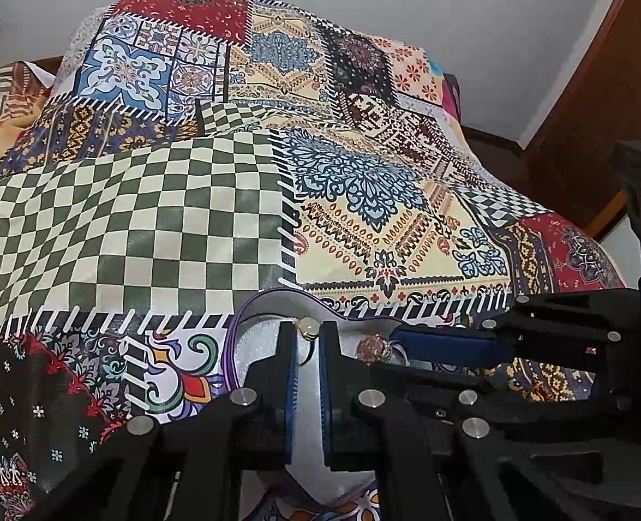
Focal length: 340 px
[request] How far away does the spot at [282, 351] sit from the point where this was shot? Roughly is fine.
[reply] Roughly 0.10 meters.
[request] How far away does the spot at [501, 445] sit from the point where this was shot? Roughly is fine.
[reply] Roughly 0.06 meters.
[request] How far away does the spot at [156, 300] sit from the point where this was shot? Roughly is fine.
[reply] Roughly 0.15 meters.
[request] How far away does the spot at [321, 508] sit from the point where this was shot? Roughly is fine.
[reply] Roughly 0.12 meters.
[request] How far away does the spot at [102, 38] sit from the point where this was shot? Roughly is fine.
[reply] Roughly 0.30 meters.
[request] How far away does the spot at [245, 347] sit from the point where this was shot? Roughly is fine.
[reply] Roughly 0.14 meters.
